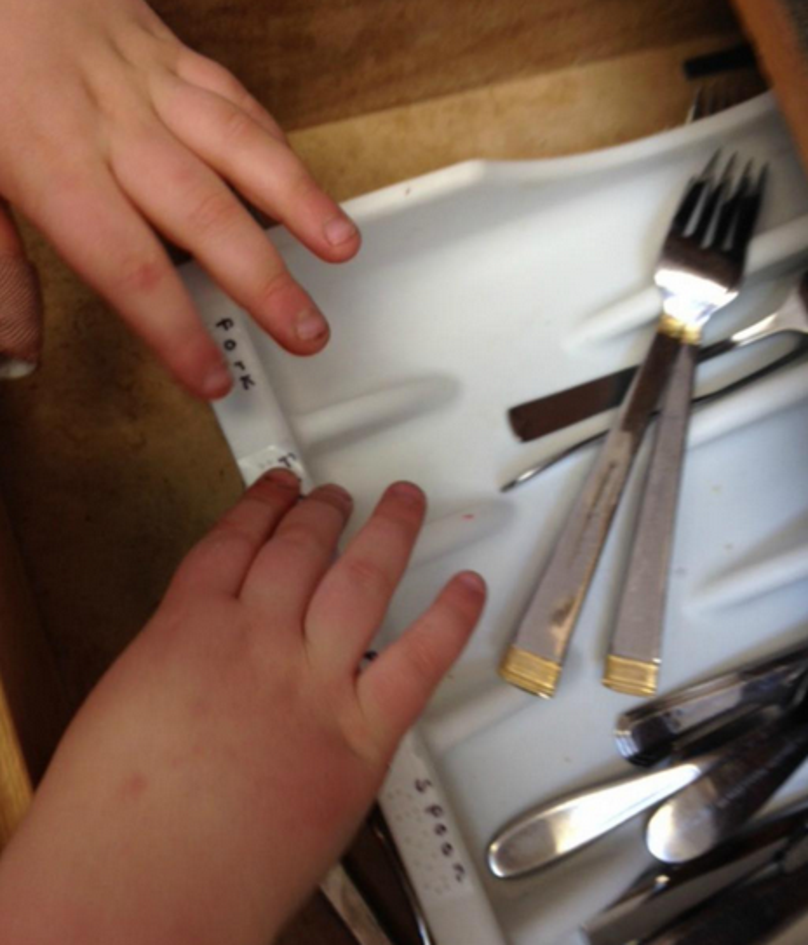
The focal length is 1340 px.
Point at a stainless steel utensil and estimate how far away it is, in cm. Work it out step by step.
Pixel: (589, 521)
Edges: (521, 688), (725, 181)
Size in the image = √((725 - 521)² + (688 - 181)²) = 547 px
Actual size ≈ 18.0 cm
Depth = focal length × actual size / size in the image = 1340 × 18.0 / 547 = 44.1 cm
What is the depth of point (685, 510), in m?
0.449
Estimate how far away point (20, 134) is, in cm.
38.9
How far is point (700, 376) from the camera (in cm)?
45.6
